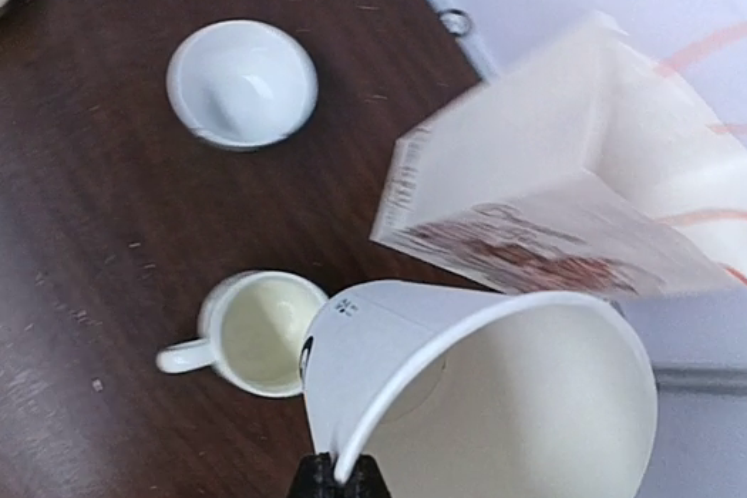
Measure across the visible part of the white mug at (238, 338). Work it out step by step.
True size ≈ 7.8 cm
Opposite edges: (228, 380), (255, 272)
Size in the image = sqrt((255 - 228)^2 + (380 - 272)^2) = 111 px
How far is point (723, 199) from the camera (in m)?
0.293
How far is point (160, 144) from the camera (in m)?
0.409
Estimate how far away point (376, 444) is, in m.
0.168
